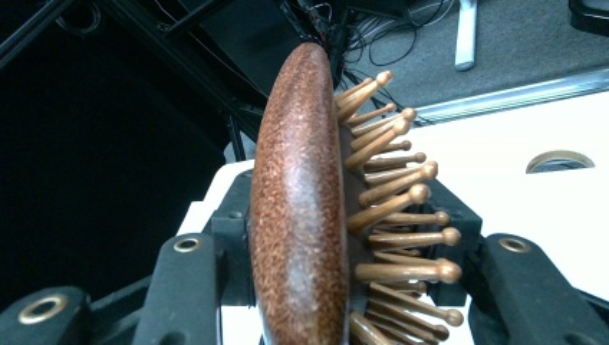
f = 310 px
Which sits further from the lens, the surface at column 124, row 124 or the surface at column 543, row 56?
the surface at column 124, row 124

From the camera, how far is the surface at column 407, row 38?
about 61.1 in

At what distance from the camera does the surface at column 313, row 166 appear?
about 2.5 in

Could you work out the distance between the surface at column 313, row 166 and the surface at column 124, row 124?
about 55.8 in

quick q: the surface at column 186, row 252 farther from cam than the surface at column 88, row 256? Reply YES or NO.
NO

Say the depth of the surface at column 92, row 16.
about 46.4 in

